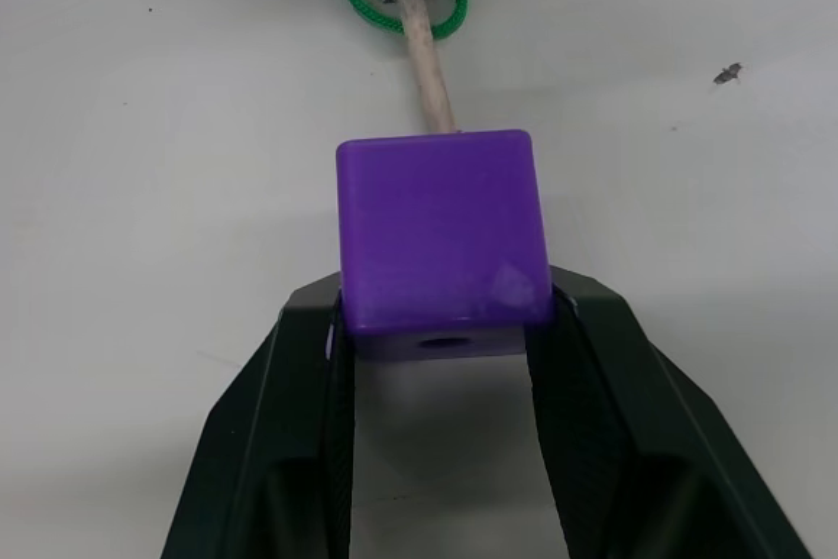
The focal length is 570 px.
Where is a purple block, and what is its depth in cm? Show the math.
Position in the image: (445, 265)
Edges: (341, 252), (543, 239)
Size in the image = sqrt((543 - 341)^2 + (252 - 239)^2) = 202 px
Real size: about 2.7 cm
Depth = focal length * real size / size in the image = 570 * 2.7 / 202 = 7.6 cm
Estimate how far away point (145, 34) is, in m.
0.122
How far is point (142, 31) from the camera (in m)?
0.122
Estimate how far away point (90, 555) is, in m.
0.089
